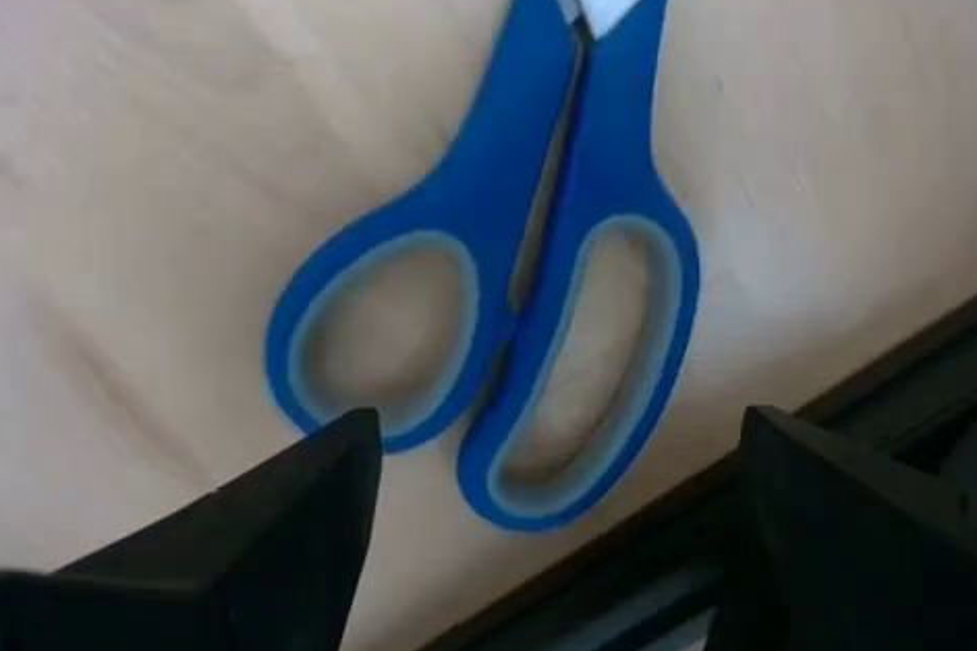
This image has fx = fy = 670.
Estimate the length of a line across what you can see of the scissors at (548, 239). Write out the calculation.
True size ≈ 6.0 cm
Opposite edges: (440, 160), (687, 342)
Size in pixels = √((687 - 440)² + (342 - 160)²) = 307 px
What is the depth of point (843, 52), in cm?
12.5
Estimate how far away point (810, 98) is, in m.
0.13
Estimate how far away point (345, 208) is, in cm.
12.4
